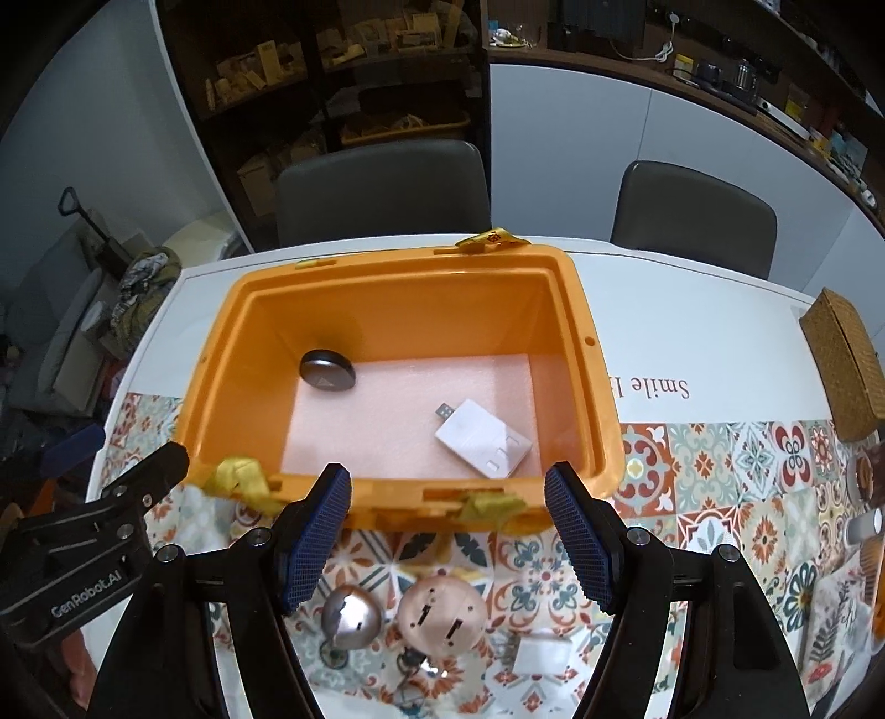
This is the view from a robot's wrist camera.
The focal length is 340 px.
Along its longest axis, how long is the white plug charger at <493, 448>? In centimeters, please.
A ruler laid along the white plug charger at <493, 448> would read about 8.8 cm.

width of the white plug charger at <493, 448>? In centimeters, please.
The white plug charger at <493, 448> is approximately 4.7 cm in width.

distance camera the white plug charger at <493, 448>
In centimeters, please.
The z-distance from the camera to the white plug charger at <493, 448> is 28.9 cm.

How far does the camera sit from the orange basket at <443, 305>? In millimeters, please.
The depth of the orange basket at <443, 305> is 290 mm.

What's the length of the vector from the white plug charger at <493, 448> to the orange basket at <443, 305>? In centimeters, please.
Taking depth into account, the white plug charger at <493, 448> and the orange basket at <443, 305> are 13.0 cm apart.

